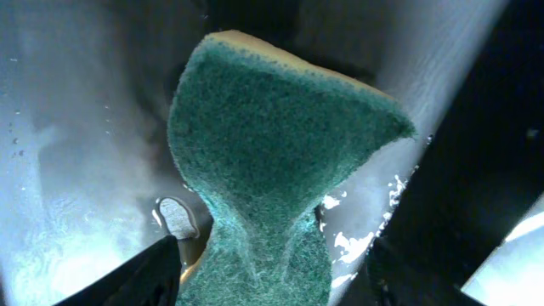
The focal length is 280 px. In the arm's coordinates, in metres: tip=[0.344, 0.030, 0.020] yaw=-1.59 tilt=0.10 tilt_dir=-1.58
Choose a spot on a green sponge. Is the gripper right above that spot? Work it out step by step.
Green sponge: at (278, 124)
Where the gripper would land: (271, 251)
Error right in the image ≈ 0.001 m
Error up in the image ≈ 0.049 m
Image right, in the arm's axes = (cos(yaw), sin(yaw)) = (cos(-1.59), sin(-1.59)) = (-0.019, -1.000)
Image up, in the arm's axes = (-sin(yaw), cos(yaw)) = (1.000, -0.019)
Move = error right · image right + error up · image up = 0.001 · (-0.019, -1.000) + 0.049 · (1.000, -0.019) = (0.049, -0.002) m
Target = tip + move = (0.344, 0.030) + (0.049, -0.002) = (0.393, 0.028) m
Distance to move = √(0.049² + (-0.002)²) = 0.049 m
Lined up (within 0.02 m)? 0.049 ≥ 0.02, so no
